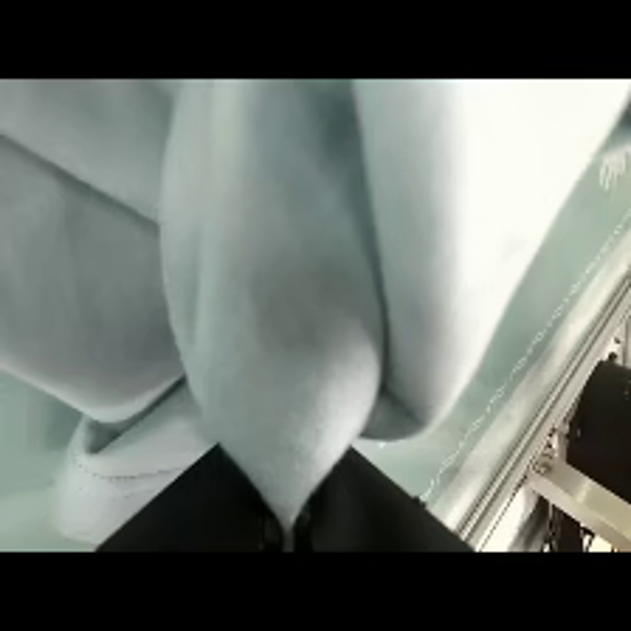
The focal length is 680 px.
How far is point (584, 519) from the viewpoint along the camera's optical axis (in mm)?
488

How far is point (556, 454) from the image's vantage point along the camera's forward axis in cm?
53.3

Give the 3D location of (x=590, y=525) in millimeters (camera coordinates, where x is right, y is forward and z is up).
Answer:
(212, 483, -142)

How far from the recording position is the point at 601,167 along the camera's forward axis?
0.52 metres

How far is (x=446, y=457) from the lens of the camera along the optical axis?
411mm

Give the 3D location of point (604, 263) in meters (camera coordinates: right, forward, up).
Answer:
(0.271, 0.591, 0.055)

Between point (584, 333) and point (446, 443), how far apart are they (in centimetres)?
25.8

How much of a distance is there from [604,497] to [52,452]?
435mm

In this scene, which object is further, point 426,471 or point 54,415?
point 426,471

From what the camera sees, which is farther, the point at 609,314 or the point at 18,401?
the point at 609,314

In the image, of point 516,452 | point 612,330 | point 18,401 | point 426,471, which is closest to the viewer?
point 18,401

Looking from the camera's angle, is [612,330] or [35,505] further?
[612,330]

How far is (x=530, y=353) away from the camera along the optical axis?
49.0 cm

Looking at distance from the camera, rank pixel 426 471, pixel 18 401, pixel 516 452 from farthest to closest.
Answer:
pixel 516 452
pixel 426 471
pixel 18 401

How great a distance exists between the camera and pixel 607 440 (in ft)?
1.79

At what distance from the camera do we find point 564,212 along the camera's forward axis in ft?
1.56

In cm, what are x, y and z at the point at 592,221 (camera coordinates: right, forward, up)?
(23.5, 53.2, 8.3)

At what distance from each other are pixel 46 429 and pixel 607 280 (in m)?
0.56

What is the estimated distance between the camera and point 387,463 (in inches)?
13.75

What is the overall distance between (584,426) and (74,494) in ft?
1.58

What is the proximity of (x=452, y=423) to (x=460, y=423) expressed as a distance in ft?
0.04

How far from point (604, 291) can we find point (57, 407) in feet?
1.82

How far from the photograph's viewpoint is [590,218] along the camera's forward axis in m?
0.53
